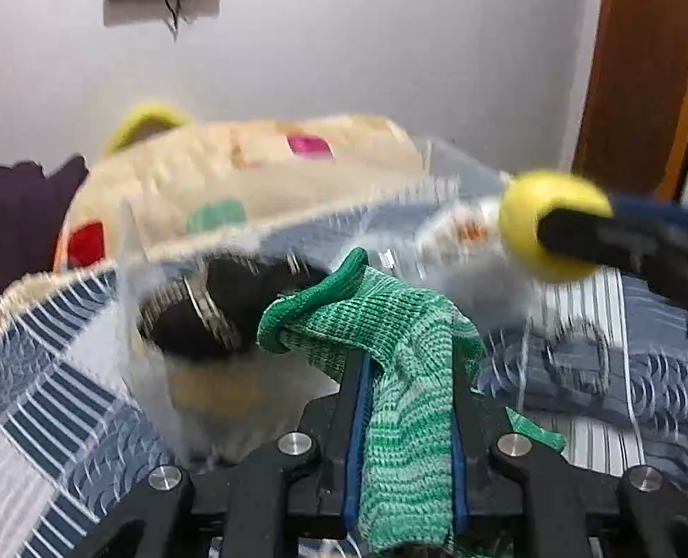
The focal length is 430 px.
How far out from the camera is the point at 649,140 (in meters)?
1.631

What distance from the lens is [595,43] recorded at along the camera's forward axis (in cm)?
178.4

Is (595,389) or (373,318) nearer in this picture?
(373,318)

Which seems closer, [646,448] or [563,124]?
[646,448]

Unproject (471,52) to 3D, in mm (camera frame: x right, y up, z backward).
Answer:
(547, 1018, -1673)

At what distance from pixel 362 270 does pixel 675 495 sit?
0.343ft

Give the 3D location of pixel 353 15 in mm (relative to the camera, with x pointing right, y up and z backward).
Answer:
(5, 993, -1415)

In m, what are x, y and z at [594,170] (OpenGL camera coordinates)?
(1.378, 0.600, -2.043)

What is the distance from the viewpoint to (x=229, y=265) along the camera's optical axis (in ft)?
0.570

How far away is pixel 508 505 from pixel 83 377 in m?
0.272

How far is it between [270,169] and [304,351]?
2.054ft

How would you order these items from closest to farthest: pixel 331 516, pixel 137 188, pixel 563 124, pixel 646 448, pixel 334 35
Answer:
pixel 331 516 < pixel 646 448 < pixel 137 188 < pixel 334 35 < pixel 563 124

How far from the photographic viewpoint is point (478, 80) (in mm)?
1769

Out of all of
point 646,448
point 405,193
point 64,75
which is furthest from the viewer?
point 64,75

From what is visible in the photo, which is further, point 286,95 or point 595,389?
point 286,95

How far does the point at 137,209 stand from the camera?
0.619m

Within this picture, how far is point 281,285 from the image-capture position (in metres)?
0.165

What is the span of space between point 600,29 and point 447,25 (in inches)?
38.43

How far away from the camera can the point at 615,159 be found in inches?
74.07

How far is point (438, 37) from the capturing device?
5.193 feet

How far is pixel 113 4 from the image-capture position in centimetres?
107.3

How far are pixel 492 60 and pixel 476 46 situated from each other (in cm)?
12.4

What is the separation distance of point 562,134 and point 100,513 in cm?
261.0
